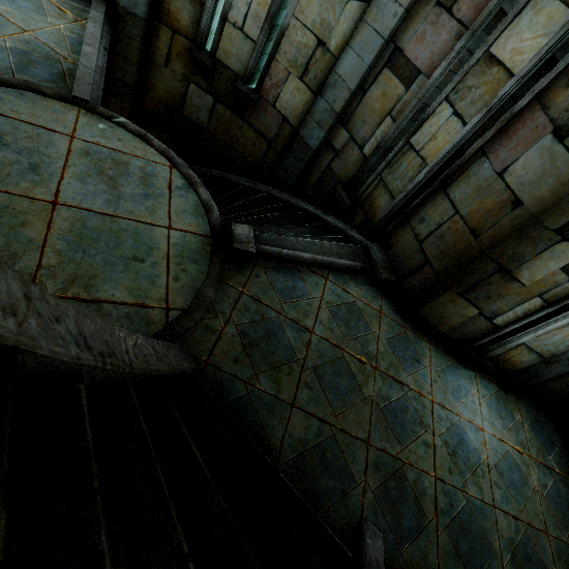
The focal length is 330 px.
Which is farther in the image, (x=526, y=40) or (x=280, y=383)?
(x=526, y=40)

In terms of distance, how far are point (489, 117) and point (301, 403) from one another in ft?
13.0

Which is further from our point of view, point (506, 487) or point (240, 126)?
point (240, 126)

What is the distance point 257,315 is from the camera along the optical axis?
361 centimetres

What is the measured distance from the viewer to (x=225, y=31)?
5.69 m

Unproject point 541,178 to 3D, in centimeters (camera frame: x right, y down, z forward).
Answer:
(268, -110, 338)

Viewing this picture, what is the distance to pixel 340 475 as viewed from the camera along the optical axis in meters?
3.02

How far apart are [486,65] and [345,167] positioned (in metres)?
2.33

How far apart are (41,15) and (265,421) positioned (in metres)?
5.92

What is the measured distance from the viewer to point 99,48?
5.00 meters

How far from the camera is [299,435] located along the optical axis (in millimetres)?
3062

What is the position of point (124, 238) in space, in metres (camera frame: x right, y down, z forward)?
(-1.57, -0.44, 3.37)

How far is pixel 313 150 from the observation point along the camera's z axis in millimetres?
5976

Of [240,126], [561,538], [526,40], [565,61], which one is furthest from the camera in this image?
[240,126]

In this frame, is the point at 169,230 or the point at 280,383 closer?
the point at 280,383

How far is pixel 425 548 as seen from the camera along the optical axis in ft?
9.84

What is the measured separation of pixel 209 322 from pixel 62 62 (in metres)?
3.86

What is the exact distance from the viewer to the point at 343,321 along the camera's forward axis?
420cm

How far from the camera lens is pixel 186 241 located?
372cm

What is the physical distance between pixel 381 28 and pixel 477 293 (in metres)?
3.83

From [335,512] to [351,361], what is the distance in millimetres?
1562

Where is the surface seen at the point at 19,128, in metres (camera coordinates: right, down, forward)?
(-2.64, -1.54, 3.52)

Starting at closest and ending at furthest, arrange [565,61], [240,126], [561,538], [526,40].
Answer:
1. [565,61]
2. [526,40]
3. [561,538]
4. [240,126]
